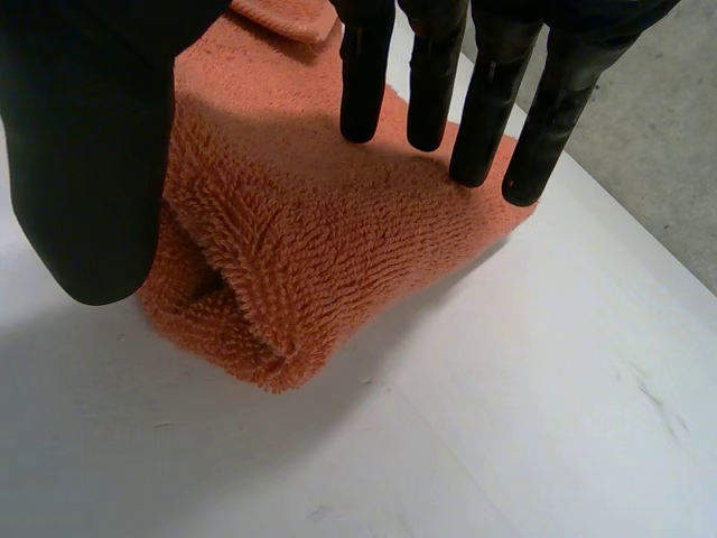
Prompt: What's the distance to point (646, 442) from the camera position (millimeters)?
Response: Around 218 millimeters

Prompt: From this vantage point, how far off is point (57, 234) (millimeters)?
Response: Around 70 millimeters

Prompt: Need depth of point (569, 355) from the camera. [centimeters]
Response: Around 22.9 centimeters

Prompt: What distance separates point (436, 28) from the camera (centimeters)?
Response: Around 13.3 centimeters

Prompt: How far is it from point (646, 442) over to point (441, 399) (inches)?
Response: Around 5.3 inches

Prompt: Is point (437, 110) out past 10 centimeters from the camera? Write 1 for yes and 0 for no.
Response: 1

